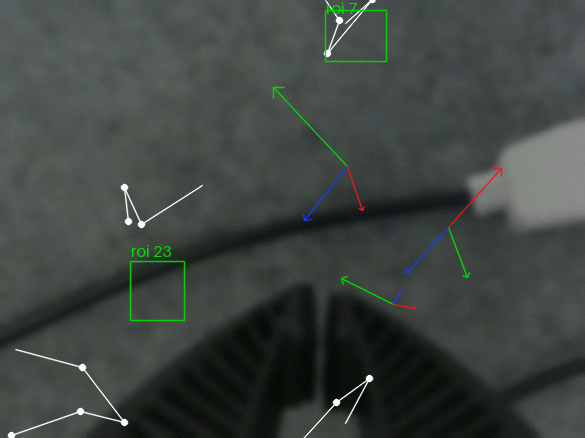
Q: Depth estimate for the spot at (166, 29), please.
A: The spot at (166, 29) sits about 18.6 centimeters away.
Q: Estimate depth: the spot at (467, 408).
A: Around 10.0 centimeters.
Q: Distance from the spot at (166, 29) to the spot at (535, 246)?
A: Best guess: 10.3 centimeters.
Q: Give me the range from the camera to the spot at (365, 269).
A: Estimated at 17.6 centimeters.
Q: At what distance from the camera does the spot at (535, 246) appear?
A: The camera is 17.6 centimeters from the spot at (535, 246).
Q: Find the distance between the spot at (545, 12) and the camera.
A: Roughly 18.5 centimeters.
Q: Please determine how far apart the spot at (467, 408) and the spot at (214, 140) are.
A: The distance is about 10.1 centimeters.
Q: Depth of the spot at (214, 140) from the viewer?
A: Estimated at 18.1 centimeters.
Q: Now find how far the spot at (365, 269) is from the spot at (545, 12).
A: approx 8.0 centimeters
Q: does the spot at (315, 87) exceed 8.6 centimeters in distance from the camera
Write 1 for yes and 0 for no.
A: 1
